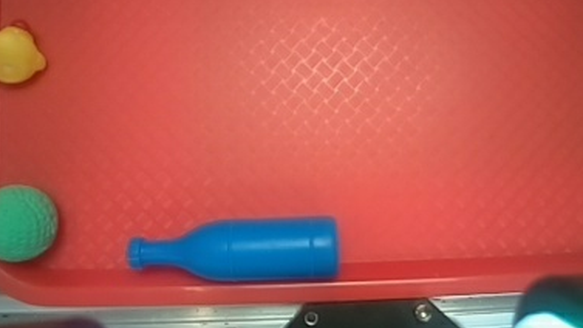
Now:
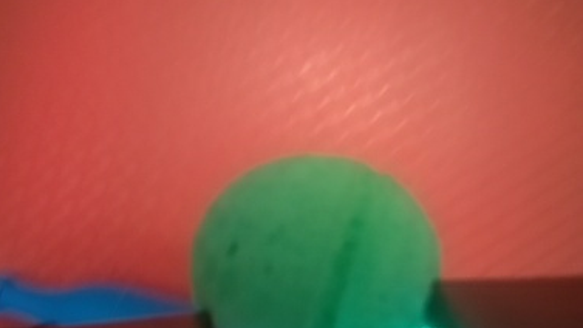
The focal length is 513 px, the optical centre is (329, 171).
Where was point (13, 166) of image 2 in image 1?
[118, 163]
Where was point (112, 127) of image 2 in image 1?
[184, 114]
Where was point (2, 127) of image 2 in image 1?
[102, 138]
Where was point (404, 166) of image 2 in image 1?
[405, 79]
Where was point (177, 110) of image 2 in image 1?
[228, 88]
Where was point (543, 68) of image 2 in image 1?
out of view
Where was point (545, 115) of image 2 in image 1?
[496, 13]
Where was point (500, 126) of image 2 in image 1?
[466, 30]
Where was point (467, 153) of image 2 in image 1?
[449, 57]
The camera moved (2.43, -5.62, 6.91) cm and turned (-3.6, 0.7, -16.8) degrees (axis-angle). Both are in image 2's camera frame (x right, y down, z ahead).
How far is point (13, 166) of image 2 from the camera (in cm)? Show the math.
Match in image 1: (118, 163)
Lens distortion: too large to triangulate
Estimated depth ≈ 22.4 cm
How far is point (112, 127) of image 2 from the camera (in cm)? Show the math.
Match in image 1: (184, 114)
Lens distortion: small
With the camera's turn undone = (184, 114) rotated by (3.6, -0.7, 16.8) degrees = (203, 40)
Parallax in x = 203 - 112 = 91 px
Pixels from centre = 203 - 329 = -126 px
Depth = (focal length × move right - pixels from centre × move ahead) / parallax = (513 × 2.43 - (-126) × 6.91) / 91 = (1246.59 - (-870.66)) / 91 = 2117.25 / 91 = 23.3 cm
